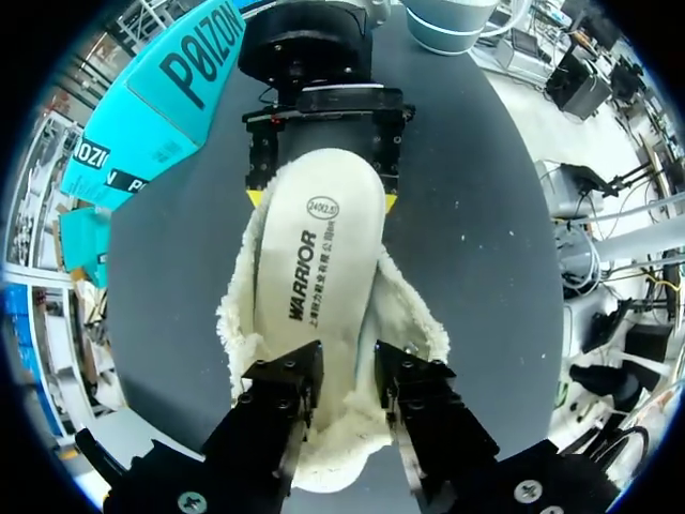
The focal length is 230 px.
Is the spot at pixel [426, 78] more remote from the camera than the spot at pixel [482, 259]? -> yes
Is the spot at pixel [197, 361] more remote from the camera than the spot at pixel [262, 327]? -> yes
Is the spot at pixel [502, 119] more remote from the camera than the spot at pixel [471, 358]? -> yes
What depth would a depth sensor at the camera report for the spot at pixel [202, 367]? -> Approximately 18.1cm.
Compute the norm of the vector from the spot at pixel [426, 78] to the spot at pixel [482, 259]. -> My estimate is 22.9cm.
